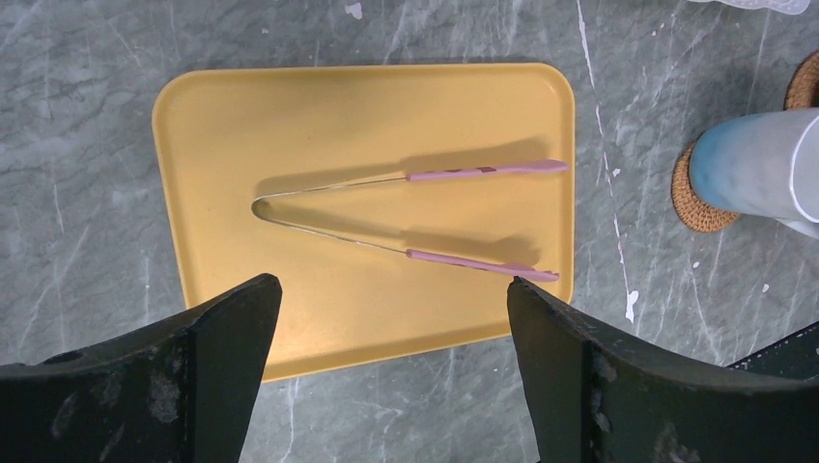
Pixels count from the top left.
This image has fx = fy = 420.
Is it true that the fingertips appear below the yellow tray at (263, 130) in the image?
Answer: yes
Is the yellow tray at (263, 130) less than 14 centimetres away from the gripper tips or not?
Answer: no
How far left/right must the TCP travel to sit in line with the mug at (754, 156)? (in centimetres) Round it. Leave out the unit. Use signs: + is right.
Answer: 27
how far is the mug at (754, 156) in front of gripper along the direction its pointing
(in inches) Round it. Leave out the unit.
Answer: 7
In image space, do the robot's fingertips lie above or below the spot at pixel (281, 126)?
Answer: below
